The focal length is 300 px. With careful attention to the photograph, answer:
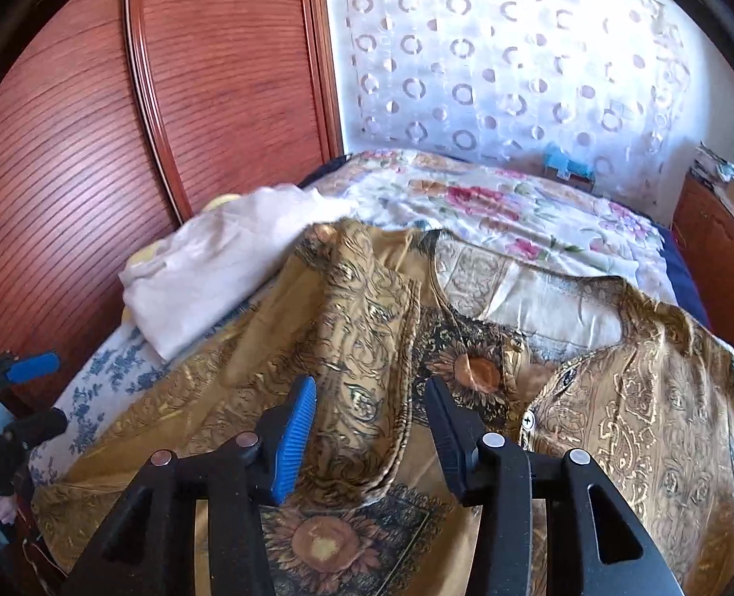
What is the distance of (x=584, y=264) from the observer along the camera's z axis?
624mm

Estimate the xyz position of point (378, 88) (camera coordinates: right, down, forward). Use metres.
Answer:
(0.073, -1.344, 1.618)

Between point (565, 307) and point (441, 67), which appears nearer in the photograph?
point (565, 307)

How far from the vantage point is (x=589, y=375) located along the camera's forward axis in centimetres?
14.0

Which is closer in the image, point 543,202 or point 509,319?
point 509,319

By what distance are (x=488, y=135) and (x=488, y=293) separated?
173.6 centimetres

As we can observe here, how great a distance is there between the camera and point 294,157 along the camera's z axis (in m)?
1.010

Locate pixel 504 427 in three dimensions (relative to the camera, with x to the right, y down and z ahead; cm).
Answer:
(7.5, 7.0, 14.4)

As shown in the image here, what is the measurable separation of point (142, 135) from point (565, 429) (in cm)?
93.7

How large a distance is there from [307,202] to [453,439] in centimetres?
29.7

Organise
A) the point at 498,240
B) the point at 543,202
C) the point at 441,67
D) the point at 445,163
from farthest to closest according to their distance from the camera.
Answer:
the point at 441,67
the point at 445,163
the point at 543,202
the point at 498,240

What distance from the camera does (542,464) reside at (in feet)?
0.212

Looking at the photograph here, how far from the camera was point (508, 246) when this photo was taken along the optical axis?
679mm

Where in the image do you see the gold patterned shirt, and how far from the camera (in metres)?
[615,413], 0.120 metres

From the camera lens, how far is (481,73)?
4.191 feet

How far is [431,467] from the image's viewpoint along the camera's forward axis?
133 mm

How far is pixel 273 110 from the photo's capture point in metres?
0.844

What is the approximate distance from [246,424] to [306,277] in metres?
0.120
